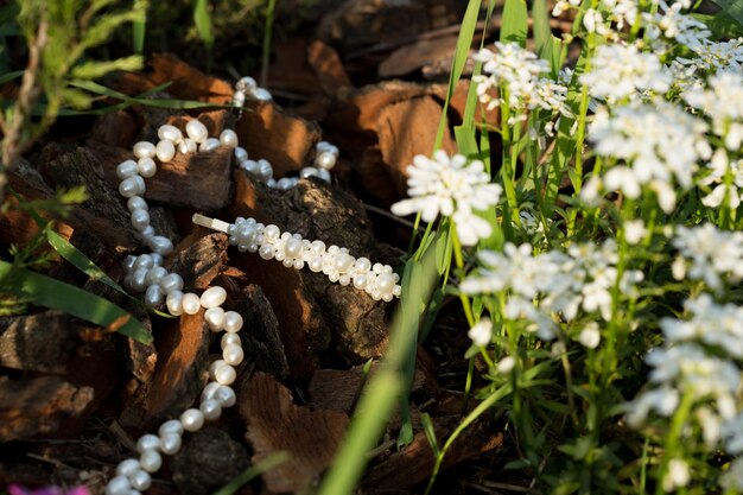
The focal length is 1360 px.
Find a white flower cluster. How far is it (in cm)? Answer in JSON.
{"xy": [553, 283], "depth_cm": 42.6}
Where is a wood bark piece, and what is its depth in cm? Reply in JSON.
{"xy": [424, 459], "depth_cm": 50.9}
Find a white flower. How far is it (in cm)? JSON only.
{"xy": [651, 147], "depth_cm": 40.6}
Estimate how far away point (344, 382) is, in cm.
54.5
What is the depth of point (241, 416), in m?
0.51
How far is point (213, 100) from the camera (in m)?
0.66
